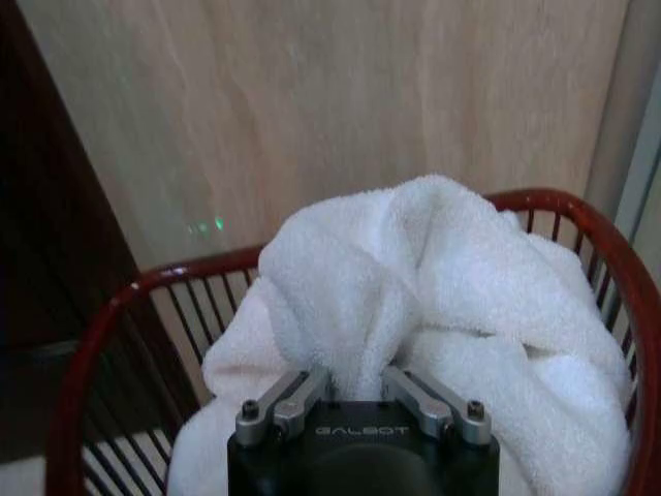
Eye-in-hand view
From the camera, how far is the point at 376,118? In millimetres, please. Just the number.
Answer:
399
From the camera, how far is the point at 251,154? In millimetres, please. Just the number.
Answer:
420
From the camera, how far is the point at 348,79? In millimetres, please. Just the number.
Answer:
381
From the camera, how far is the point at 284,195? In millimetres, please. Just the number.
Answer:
439
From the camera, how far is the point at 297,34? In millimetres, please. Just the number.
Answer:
360
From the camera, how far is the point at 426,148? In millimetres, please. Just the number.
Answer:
414
